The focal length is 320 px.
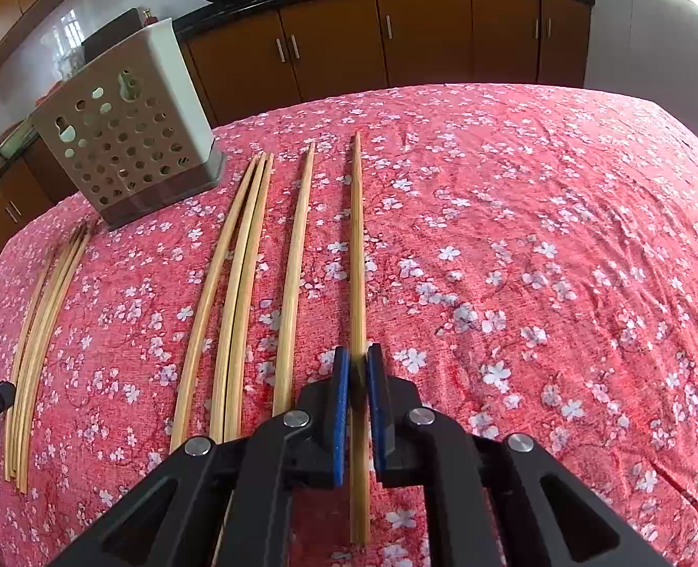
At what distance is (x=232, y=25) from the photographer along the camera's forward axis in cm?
85.5

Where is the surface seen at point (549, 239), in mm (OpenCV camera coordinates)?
(111, -24, 152)

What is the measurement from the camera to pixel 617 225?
14.8 centimetres

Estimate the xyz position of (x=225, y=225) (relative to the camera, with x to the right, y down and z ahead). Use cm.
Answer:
(-7.9, -3.7, 19.1)

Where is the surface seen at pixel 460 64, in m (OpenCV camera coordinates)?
(0.489, -0.974, 1.115)

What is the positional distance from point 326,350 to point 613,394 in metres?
0.132

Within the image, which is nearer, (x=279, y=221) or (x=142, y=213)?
(x=279, y=221)

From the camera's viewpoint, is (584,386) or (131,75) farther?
(131,75)

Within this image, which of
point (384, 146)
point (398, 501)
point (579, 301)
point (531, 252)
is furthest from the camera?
point (384, 146)

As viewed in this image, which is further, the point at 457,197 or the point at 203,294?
the point at 457,197

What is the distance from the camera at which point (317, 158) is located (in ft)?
0.761

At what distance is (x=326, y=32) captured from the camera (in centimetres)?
95.4

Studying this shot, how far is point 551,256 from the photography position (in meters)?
0.145

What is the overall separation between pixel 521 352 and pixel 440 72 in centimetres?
144.0

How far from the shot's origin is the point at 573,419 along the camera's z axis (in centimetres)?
9.7

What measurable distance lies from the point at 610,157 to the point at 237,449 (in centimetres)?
32.5

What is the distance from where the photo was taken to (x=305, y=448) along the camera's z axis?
73 mm

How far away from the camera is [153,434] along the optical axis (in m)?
0.122

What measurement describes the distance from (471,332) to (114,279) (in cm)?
23.9

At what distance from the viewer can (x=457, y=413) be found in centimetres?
11.1

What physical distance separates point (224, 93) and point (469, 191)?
129.6 centimetres

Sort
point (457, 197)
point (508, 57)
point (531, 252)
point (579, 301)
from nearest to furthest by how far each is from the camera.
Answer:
point (579, 301), point (531, 252), point (457, 197), point (508, 57)

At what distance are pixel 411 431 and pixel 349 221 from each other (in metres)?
0.132
